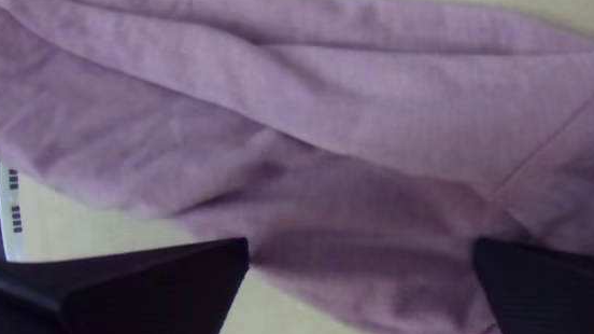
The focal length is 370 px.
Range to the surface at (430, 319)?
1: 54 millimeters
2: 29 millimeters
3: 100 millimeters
3: 100 millimeters

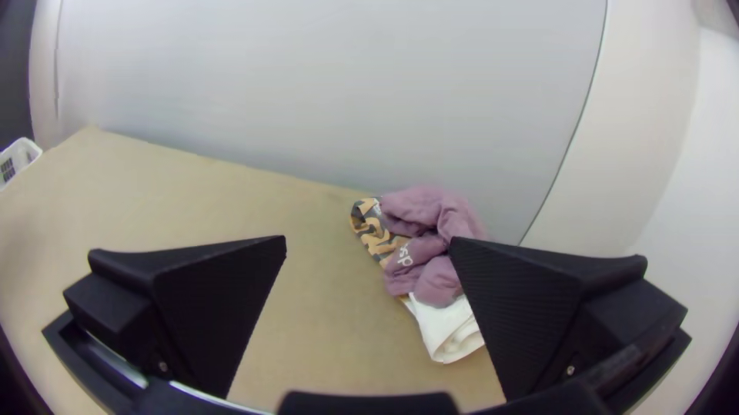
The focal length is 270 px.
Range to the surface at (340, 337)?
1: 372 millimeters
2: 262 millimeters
2: 262 millimeters

